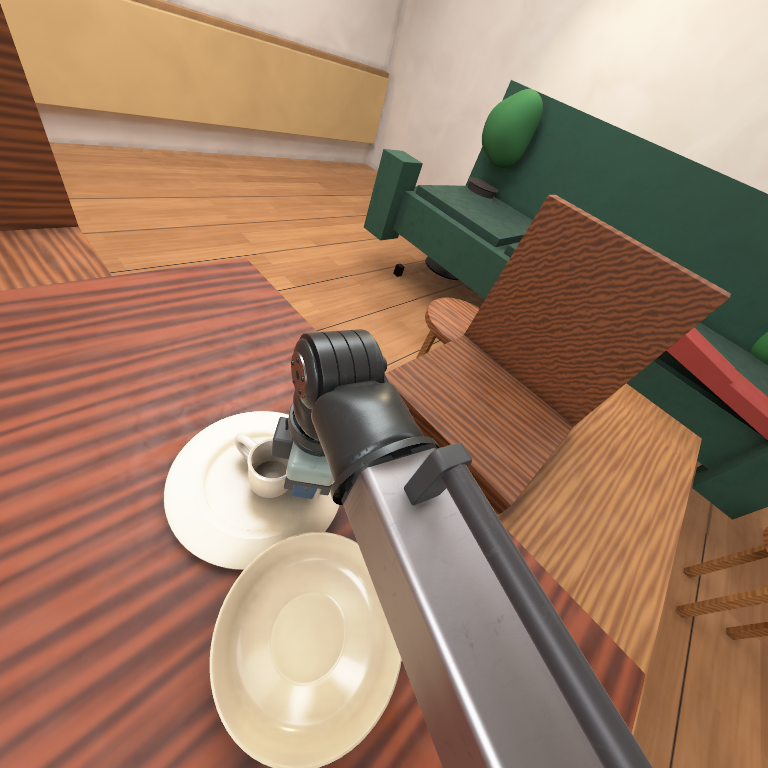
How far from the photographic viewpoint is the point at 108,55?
7.158ft

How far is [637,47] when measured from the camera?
230.4 centimetres

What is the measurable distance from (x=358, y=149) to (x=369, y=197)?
104.8cm

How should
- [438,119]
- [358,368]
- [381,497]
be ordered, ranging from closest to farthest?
[381,497], [358,368], [438,119]

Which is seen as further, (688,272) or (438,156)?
(438,156)

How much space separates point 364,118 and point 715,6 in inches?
111.34

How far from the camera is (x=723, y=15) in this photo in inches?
79.54

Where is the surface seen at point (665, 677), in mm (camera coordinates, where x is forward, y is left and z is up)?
(1188, -994, -1037)

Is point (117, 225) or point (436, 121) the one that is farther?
point (436, 121)

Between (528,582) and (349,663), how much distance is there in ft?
0.99

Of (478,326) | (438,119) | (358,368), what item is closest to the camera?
(358,368)

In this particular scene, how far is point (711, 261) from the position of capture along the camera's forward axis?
5.988 feet

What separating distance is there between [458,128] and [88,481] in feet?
13.34

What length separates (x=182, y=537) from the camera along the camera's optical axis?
376 millimetres

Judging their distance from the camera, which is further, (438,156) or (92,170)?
(438,156)

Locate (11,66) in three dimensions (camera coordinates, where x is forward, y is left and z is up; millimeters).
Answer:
(781, 865, 738)

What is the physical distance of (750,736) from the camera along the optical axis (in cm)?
114.2

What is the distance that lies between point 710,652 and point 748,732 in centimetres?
21.5

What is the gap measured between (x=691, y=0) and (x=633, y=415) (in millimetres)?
2738

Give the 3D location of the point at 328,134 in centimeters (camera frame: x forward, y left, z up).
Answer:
(352.6, 58.2, 261.6)

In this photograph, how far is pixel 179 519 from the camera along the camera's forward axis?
1.270 feet

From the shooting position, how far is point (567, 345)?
3.445 feet

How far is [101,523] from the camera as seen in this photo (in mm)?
370
